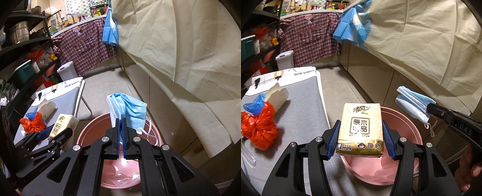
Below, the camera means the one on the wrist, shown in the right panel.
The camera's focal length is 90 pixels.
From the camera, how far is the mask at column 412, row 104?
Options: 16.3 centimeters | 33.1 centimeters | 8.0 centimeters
16.3 centimeters
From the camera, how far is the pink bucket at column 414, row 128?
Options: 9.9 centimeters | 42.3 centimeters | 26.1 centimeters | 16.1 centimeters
26.1 centimeters
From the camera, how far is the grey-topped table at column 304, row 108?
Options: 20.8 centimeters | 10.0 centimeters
20.8 centimeters
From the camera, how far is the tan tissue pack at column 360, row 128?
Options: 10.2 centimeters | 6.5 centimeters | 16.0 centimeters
10.2 centimeters
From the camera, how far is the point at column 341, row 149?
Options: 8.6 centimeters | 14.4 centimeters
8.6 centimeters
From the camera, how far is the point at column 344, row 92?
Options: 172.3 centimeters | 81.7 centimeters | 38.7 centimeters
81.7 centimeters
